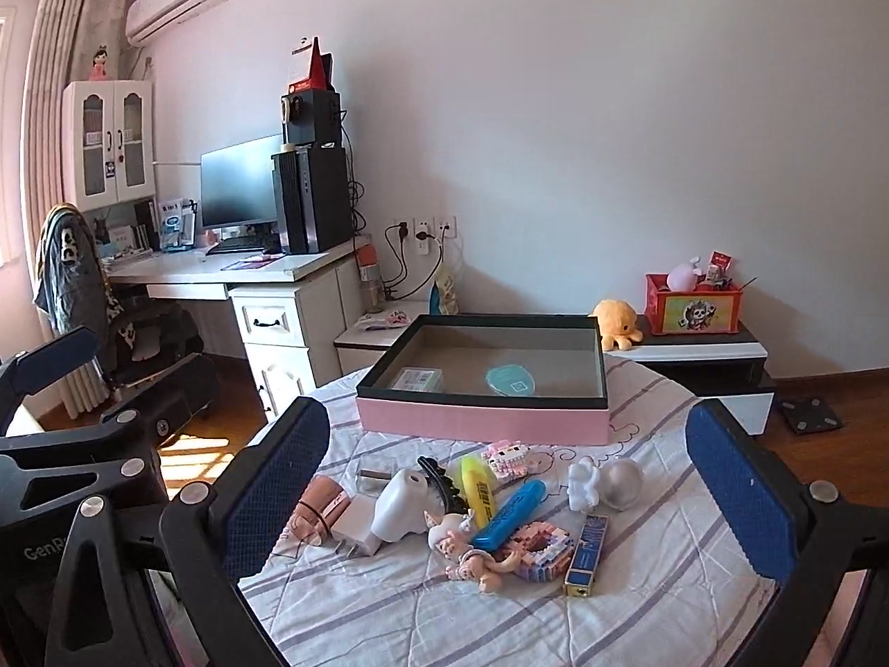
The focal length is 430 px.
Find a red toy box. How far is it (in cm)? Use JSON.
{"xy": [693, 303], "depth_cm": 134.5}
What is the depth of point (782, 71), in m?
1.258
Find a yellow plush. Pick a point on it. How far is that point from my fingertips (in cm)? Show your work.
Where the fingertips would meet: pixel (507, 399), depth: about 12.9 cm
Yellow plush: pixel (617, 324), depth: about 131.4 cm
Forward = object depth - fingertip depth = 131.4 - 12.9 = 118.5 cm
Right of the fingertips: about 35.6 cm
Down from the fingertips: about 9.7 cm
Total distance = sqrt(forward^2 + right^2 + down^2) = sqrt(118.5^2 + 35.6^2 + 9.7^2) = 124.1 cm
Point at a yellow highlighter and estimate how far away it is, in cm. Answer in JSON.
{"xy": [478, 490], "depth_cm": 34.5}
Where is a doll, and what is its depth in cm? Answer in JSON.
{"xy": [471, 552], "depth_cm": 26.0}
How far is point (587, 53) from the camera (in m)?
1.372
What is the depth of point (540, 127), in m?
1.468
